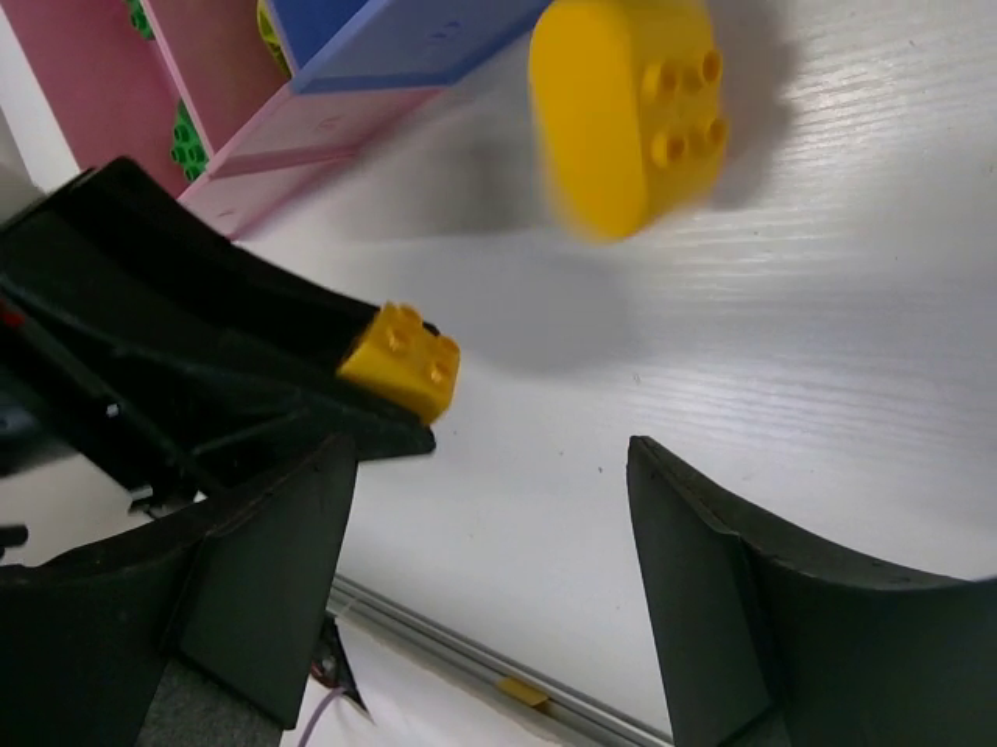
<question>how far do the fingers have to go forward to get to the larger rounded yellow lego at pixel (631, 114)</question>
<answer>6.7 centimetres</answer>
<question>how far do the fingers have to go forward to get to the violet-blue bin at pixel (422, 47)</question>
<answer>13.0 centimetres</answer>
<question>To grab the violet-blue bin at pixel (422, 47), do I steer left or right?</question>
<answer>left</answer>
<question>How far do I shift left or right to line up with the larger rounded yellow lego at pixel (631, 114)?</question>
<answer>right by 3.5 centimetres</answer>
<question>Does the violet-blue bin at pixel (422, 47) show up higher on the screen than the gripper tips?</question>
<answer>yes</answer>
